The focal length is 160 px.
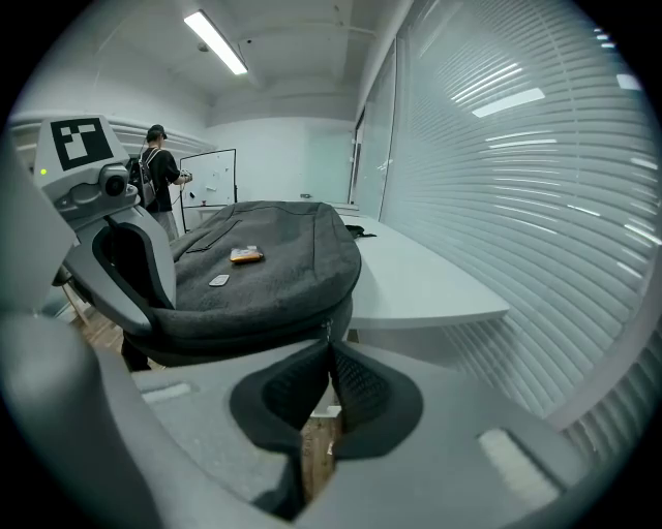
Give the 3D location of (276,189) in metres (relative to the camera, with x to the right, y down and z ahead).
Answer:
(-1.100, -1.420, 2.728)

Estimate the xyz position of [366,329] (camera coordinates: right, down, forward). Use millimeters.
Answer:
(37, 74, 167)

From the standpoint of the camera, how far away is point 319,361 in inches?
3.52

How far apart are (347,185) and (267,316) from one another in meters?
3.033

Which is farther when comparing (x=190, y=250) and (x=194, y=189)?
(x=194, y=189)

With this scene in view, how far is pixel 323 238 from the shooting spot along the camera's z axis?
27.3 cm

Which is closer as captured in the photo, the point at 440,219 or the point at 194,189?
the point at 440,219

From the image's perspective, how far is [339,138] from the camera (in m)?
2.383

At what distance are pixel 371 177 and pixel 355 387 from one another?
149.4cm

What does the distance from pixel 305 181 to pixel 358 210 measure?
208.6 cm

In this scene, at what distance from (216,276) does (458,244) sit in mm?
538

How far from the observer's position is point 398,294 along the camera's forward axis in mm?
215

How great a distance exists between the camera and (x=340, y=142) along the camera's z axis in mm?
2408

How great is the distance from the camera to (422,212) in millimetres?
555

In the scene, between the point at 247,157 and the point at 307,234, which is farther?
the point at 247,157

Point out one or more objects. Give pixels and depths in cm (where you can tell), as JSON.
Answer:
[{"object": "person", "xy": [154, 166]}, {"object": "bag", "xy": [268, 270], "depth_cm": 17.4}]

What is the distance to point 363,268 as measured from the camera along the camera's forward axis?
11.45 inches

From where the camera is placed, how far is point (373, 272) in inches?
10.90
